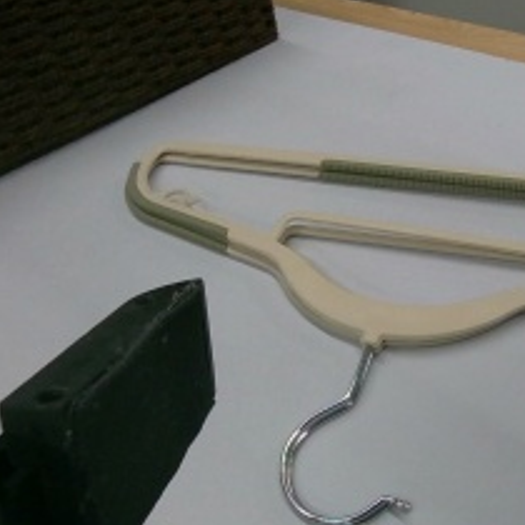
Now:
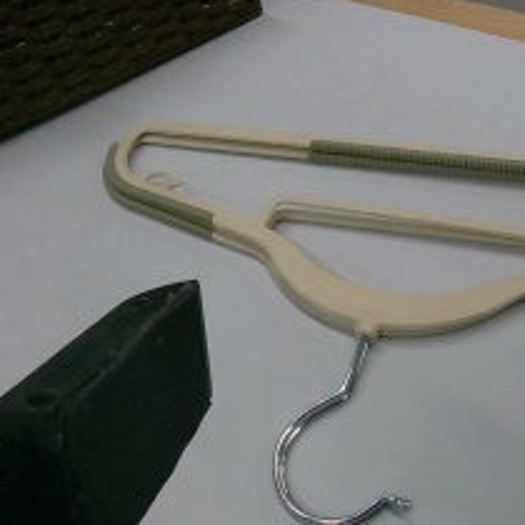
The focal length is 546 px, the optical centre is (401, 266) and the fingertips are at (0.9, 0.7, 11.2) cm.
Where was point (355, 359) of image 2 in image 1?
[360, 367]
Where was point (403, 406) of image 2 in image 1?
[405, 412]
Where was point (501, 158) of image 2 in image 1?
[502, 177]
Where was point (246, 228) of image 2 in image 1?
[259, 243]
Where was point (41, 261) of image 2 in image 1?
[65, 273]
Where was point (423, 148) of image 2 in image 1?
[428, 167]
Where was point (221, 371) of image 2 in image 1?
[229, 376]
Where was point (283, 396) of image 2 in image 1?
[290, 403]
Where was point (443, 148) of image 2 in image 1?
[448, 167]
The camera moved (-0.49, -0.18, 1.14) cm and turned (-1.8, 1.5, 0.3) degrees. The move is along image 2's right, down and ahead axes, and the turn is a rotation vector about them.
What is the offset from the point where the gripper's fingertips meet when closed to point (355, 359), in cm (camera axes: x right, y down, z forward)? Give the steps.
In image 1: (360, 367)
Lens distortion: small
Corrected for the turn = (360, 367) rotated by (1.8, -1.5, -0.3) degrees = (346, 350)
Disparity in x = 346 - 355 = -9 px, too small to triangulate
Depth ≈ 23.0 cm
Right of the camera = (x - centre x) × depth / focal length = (355 - 401) × 23.0 / 546 = -1.9 cm
Down from the camera = (y - centre y) × depth / focal length = (359 - 266) × 23.0 / 546 = 3.9 cm
From the fingertips = (right, down, depth) - fingertips = (-1.9, 3.9, 23.0) - (0.9, 0.7, 11.2) = (-2.8, 3.2, 11.8) cm
Would closing now pinch that exact spot? no
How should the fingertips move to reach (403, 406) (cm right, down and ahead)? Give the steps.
In image 1: (405, 412)
Lens distortion: small
Corrected for the turn = (405, 412) rotated by (1.8, -1.5, -0.3) degrees = (391, 394)
Disparity in x = 391 - 403 = -12 px
Pixels from centre = 391 - 401 = -10 px
Depth = (focal length × move right - pixels from centre × move ahead) / disparity = (546 × (-0.49) - (-10) × 1.14) / (-12) = (-267.54 - (-11.4)) / (-12) = -256.14 / (-12) = 21.3 cm
Right of the camera = (x - centre x) × depth / focal length = (403 - 401) × 21.3 / 546 = 0.1 cm
Down from the camera = (y - centre y) × depth / focal length = (406 - 266) × 21.3 / 546 = 5.5 cm
From the fingertips = (right, down, depth) - fingertips = (0.1, 5.5, 21.3) - (0.9, 0.7, 11.2) = (-0.8, 4.8, 10.1) cm
Would closing now pinch that exact spot? no
